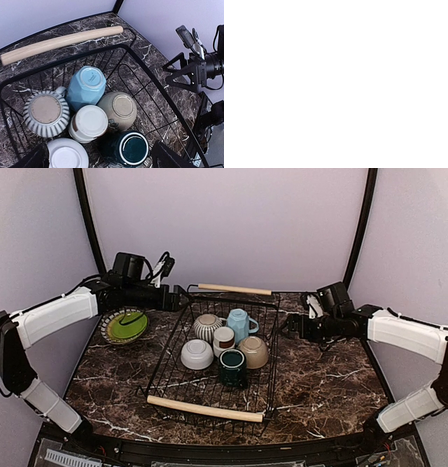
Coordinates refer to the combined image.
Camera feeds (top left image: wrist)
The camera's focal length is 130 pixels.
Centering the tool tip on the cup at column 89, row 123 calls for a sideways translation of 1.8 centimetres left.
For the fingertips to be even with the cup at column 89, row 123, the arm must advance 12.4 centimetres.
